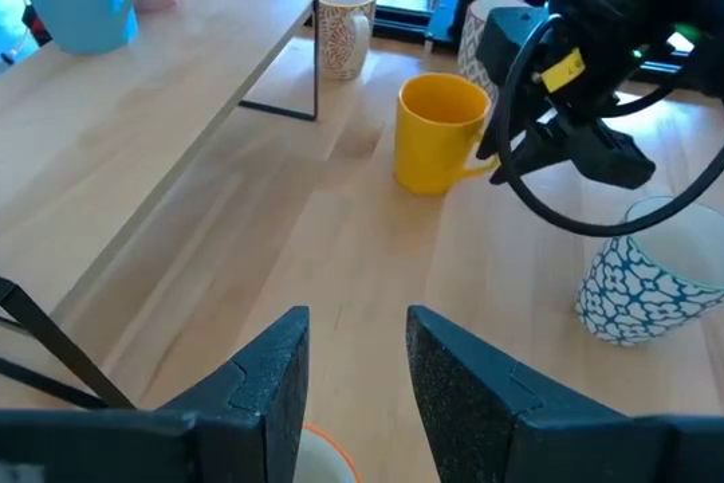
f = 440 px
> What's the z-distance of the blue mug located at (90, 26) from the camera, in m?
The depth is 0.356 metres.
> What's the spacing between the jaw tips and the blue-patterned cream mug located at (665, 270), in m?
Close to 0.283 metres.
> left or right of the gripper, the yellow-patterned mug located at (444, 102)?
Right!
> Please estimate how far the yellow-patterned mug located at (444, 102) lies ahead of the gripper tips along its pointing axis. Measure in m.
Around 0.399 metres forward.
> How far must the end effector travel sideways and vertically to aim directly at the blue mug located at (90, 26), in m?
Correction is 0.198 metres left and 0.105 metres up.
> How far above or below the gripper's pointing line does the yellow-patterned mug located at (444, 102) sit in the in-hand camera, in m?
Moving 0.042 metres up aligns it.
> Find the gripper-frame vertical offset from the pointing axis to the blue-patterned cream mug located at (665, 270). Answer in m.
Move the gripper 0.057 metres down.
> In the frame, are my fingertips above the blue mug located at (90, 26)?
No.
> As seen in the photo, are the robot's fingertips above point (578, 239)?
No.
